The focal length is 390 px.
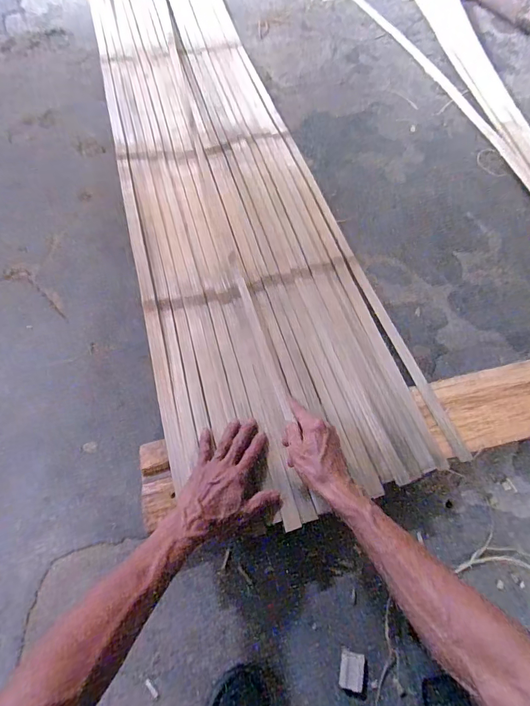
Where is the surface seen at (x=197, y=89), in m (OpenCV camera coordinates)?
(-0.169, -0.665, 0.937)

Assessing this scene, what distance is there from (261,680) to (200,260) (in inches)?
24.25

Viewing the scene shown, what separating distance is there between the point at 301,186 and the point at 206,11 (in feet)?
2.51

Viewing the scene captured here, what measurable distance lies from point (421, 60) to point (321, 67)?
28.2 cm

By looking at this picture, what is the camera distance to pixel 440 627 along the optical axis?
0.34 m

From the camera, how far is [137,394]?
0.64m

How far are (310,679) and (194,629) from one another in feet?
0.49

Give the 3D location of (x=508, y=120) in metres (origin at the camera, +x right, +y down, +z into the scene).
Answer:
(0.585, -0.563, 0.879)

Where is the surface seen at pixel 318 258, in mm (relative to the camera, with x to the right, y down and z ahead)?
(101, -180, 711)

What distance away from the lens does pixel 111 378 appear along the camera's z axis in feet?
2.10

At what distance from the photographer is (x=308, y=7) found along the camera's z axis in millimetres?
1118

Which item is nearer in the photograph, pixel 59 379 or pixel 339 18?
pixel 59 379

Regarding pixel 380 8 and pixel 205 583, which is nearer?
pixel 205 583

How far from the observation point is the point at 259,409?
1.879ft

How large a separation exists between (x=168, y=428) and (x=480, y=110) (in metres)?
1.05

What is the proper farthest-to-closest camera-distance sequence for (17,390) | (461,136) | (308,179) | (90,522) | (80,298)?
(461,136), (308,179), (80,298), (17,390), (90,522)

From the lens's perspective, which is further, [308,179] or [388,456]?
[308,179]

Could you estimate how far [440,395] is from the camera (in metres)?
0.59

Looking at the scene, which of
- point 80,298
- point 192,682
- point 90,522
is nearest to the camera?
point 192,682

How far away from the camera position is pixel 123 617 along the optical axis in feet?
1.06

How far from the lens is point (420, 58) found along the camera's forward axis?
3.325ft

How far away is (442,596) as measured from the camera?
343 mm

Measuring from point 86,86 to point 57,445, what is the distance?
0.89 metres
